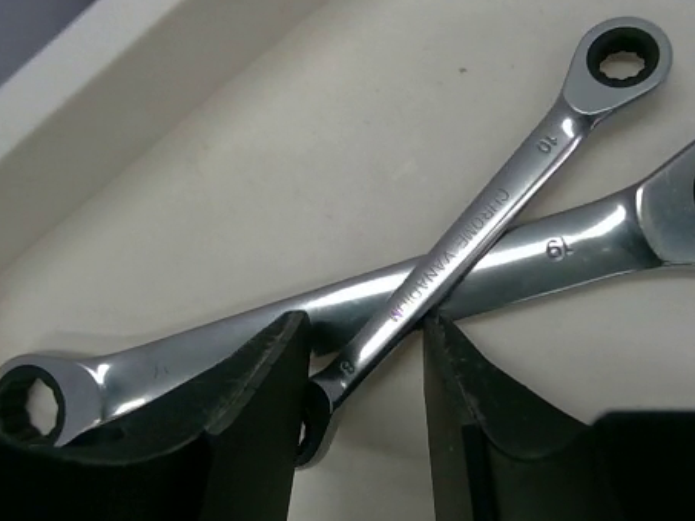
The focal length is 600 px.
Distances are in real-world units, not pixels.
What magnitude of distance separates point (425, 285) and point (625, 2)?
0.086m

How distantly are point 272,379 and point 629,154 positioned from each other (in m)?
0.099

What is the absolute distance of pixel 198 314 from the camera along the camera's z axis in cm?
17.0

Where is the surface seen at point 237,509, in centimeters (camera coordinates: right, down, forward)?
(-1.6, 3.5, 8.6)

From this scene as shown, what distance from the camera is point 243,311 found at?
16.5 cm

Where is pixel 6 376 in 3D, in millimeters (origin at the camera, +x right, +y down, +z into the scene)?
(-97, 33, 177)

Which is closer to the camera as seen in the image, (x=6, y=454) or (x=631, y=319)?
(x=6, y=454)

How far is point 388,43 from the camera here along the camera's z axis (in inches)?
6.28

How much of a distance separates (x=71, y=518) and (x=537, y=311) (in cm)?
11.7

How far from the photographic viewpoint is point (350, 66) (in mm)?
162

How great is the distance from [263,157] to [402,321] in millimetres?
61

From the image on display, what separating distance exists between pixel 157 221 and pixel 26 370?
56mm

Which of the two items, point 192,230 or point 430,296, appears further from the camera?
point 192,230

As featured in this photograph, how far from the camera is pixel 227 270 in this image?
0.168 metres

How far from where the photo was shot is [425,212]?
154mm

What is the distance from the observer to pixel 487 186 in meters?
0.146

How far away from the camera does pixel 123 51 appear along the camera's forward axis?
0.145m

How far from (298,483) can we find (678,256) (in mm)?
110

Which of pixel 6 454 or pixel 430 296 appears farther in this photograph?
pixel 430 296

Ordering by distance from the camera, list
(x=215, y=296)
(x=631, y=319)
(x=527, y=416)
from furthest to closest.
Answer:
(x=215, y=296) → (x=631, y=319) → (x=527, y=416)

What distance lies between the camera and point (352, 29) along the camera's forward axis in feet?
0.533

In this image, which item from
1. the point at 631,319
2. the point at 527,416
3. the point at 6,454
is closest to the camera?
the point at 6,454

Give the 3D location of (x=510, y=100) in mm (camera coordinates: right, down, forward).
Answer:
(41, -41, 150)
